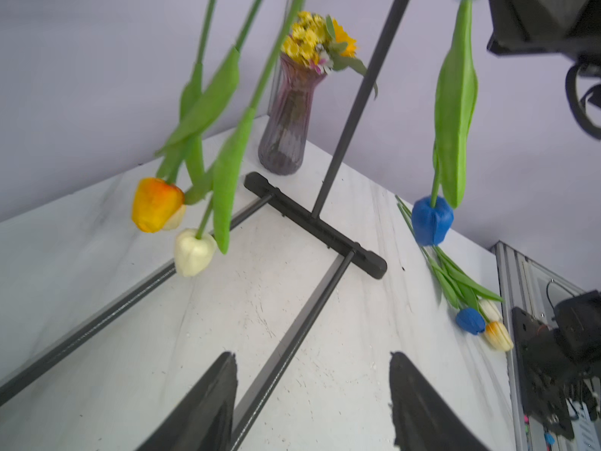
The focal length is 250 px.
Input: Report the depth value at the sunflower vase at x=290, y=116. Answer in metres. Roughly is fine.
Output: around 0.50 metres
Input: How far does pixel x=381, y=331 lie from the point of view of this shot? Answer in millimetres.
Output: around 389 millimetres
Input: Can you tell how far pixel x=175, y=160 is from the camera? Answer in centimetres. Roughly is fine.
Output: around 22 centimetres
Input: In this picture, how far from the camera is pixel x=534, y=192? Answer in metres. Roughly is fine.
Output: around 0.55 metres
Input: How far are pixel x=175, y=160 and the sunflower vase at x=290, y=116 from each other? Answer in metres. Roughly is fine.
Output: around 0.33 metres
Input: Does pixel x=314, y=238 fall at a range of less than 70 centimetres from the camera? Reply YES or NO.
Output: YES
